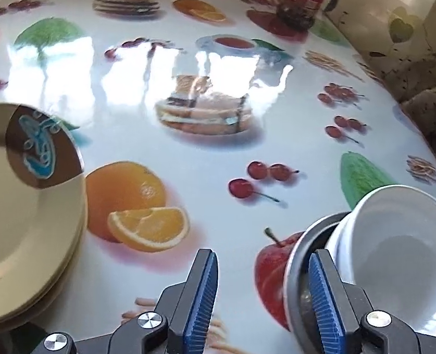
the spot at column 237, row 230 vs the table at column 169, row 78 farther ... the table at column 169, row 78
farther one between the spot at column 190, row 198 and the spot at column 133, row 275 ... the spot at column 190, row 198
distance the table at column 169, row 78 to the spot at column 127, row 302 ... 212mm
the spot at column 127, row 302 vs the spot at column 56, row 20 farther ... the spot at column 56, row 20
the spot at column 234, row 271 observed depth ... 207mm
